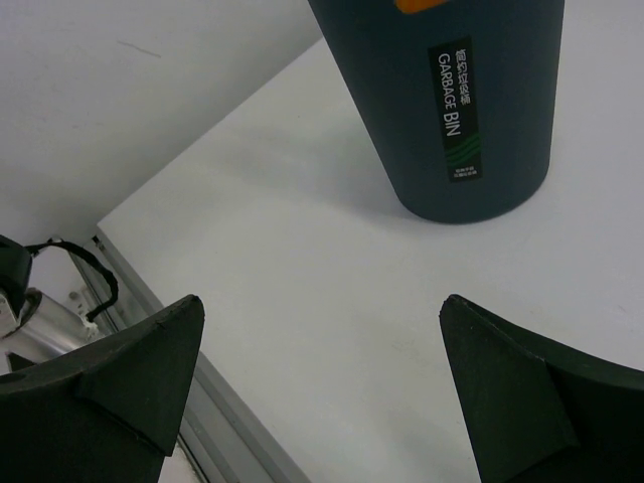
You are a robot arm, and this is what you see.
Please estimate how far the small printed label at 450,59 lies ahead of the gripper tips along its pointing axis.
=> Approx. 17.1 cm.
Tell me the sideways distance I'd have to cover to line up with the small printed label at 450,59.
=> 8.1 cm to the right.
